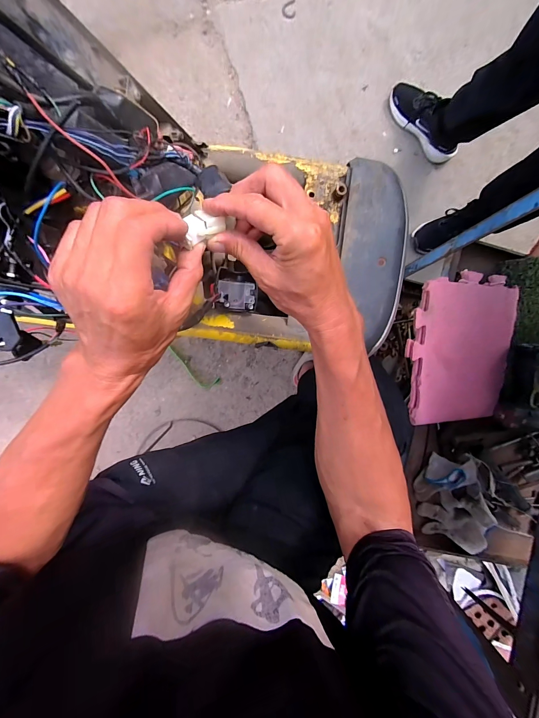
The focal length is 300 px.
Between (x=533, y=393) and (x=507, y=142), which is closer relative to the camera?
(x=533, y=393)

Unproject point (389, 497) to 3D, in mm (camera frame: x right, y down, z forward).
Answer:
(125, 144, 303)

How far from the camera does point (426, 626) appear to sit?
231 millimetres

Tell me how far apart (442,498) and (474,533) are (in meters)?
0.085

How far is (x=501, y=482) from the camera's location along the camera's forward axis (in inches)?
24.31

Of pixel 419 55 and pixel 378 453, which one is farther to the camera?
pixel 419 55

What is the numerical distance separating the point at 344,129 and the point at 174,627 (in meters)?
1.203

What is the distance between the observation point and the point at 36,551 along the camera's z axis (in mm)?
268

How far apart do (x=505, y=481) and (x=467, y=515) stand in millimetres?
116

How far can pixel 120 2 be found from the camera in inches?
34.77

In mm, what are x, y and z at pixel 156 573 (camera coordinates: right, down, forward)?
(-95, 181, 256)

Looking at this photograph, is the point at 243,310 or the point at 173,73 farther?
the point at 173,73

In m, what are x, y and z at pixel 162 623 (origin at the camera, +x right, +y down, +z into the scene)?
(-0.074, 0.184, 0.210)

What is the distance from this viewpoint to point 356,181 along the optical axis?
0.386 metres

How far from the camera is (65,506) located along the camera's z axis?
0.908ft

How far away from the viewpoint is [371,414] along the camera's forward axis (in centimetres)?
29.4

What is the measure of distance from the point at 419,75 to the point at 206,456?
124.4cm

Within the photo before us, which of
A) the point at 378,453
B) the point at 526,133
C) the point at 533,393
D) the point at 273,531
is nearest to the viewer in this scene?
the point at 378,453

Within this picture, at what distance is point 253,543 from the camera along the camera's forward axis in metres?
0.392

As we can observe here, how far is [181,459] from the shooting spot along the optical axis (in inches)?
18.09

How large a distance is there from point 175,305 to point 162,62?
3.632ft

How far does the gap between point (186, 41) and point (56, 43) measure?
3.238 feet

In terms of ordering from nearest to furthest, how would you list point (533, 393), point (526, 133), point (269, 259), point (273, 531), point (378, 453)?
point (269, 259), point (378, 453), point (273, 531), point (533, 393), point (526, 133)
